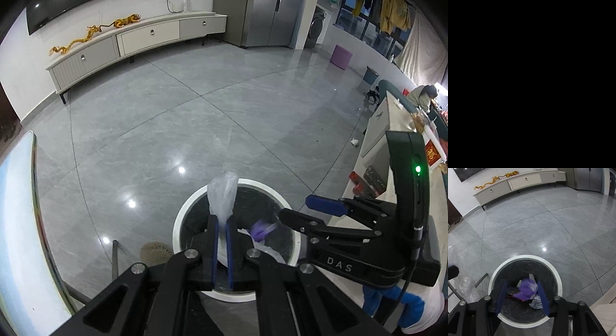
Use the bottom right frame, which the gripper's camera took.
> Distance of the spot at 534,332 from the lens?
approx. 33.6 cm
> Tell me how far into the scene the round white-rimmed trash bin located at 525,302 sits, measured from the camera.
approx. 37.1 cm
> Along the viewing direction, how far away is the purple wrapper located at 525,290?
approx. 34.7 cm
> So how much further back is the spot at 491,205 than the spot at 536,222, then?
approx. 58.6 cm
> Looking at this photo, what's the depth of the spot at 555,229?
approx. 72.5 cm
> Which is farther away in this picture, the spot at 527,201 or the spot at 533,293?
the spot at 527,201
